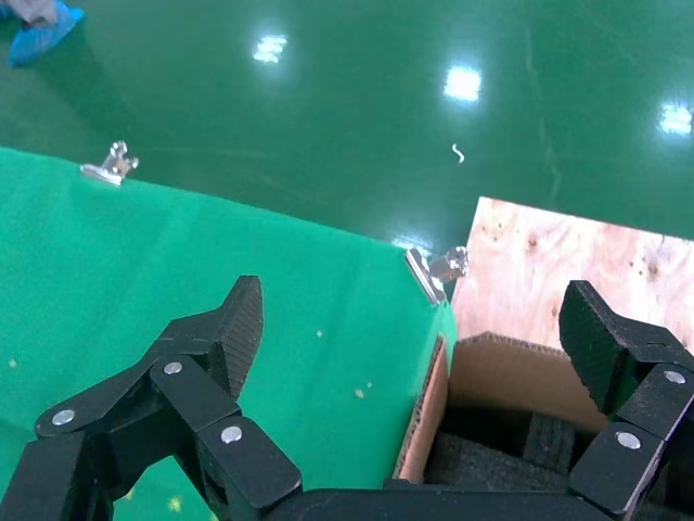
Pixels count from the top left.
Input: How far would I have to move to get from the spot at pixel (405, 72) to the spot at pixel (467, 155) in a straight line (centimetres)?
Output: Roughly 16.3 centimetres in a straight line.
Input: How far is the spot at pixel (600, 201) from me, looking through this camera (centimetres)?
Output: Maybe 51.9 centimetres.
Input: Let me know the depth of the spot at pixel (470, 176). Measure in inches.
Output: It's roughly 22.3 inches from the lens.
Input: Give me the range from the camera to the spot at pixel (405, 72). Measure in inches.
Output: Depth: 25.5 inches.
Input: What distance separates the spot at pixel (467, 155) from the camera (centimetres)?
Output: The spot at pixel (467, 155) sits about 57.9 centimetres away.
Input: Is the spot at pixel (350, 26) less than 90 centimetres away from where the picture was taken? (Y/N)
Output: Y
